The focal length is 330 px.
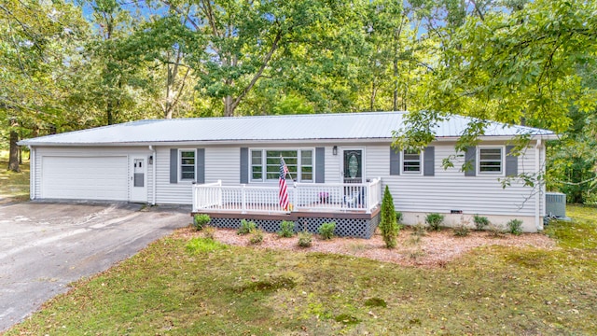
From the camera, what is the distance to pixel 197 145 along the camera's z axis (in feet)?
40.4

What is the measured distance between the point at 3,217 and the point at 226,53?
1208 centimetres

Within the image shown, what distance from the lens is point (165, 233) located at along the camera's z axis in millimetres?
8836

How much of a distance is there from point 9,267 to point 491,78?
332 inches

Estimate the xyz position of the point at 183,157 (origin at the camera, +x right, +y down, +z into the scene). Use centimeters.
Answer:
(-440, -41, 1275)

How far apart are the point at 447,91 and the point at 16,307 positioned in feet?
21.3

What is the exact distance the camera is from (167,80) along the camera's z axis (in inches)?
985

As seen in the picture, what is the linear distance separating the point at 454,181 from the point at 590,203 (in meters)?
12.7

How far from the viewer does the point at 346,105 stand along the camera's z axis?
2048 cm

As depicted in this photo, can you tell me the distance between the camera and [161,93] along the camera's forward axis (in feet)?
79.0

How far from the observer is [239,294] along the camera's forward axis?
5234mm

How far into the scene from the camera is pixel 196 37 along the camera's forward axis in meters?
18.2

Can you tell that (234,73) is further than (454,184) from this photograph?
Yes

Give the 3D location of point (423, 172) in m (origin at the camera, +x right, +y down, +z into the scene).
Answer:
(3.95, 0.13, 10.52)

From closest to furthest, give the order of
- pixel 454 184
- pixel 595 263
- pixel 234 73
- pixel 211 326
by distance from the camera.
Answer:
pixel 211 326
pixel 595 263
pixel 454 184
pixel 234 73

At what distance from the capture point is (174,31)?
59.0 feet

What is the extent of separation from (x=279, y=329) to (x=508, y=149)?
8919 mm

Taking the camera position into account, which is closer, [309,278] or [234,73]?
[309,278]

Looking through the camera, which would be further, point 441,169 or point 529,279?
point 441,169

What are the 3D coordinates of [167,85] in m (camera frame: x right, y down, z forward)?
(-9.72, -6.13, 24.77)

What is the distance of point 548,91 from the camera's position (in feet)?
15.2

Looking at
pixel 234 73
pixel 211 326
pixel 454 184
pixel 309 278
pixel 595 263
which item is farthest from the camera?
pixel 234 73

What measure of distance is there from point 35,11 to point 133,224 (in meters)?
6.13
